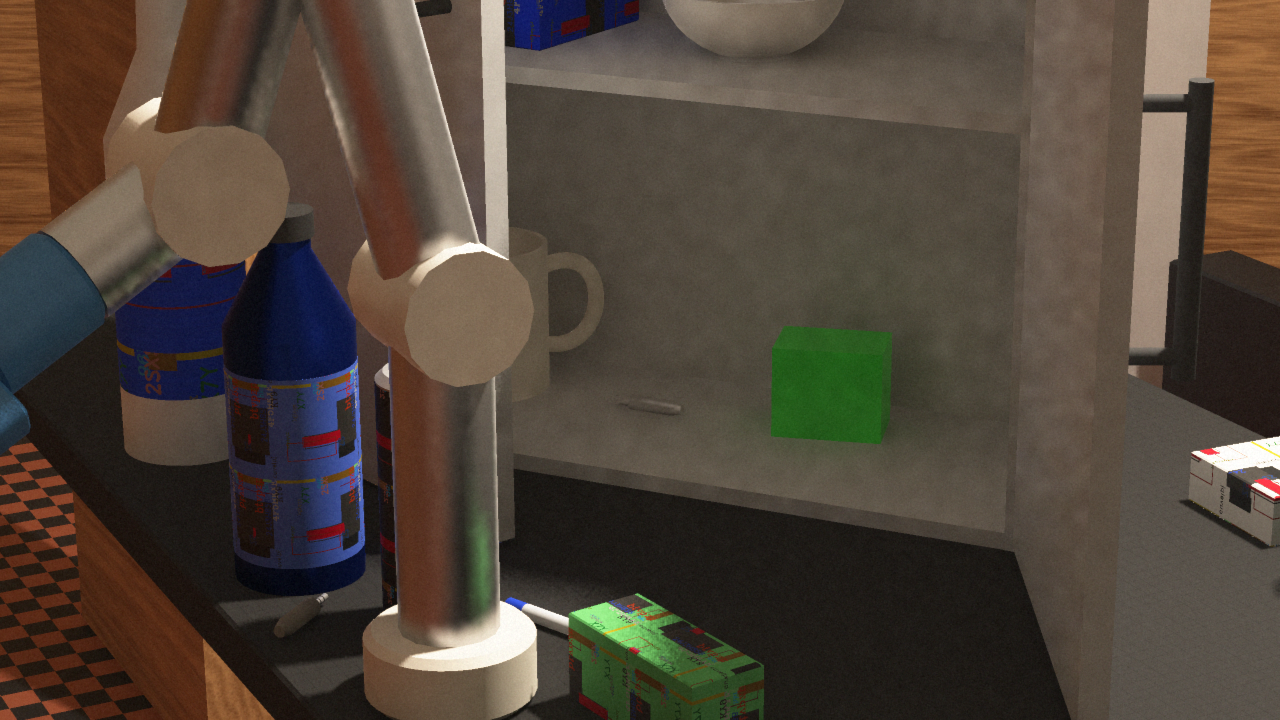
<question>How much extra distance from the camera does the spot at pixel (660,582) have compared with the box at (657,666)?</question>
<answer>Approx. 0.6ft</answer>
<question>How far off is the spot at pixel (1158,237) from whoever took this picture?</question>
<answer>Approx. 11.8ft</answer>
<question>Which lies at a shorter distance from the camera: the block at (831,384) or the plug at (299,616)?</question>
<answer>The plug</answer>
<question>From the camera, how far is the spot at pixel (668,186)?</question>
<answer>Approx. 5.4ft</answer>
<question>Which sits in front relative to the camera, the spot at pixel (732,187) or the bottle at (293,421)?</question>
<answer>The bottle at (293,421)</answer>
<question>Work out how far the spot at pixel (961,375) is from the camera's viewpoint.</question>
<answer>Approx. 5.2ft</answer>
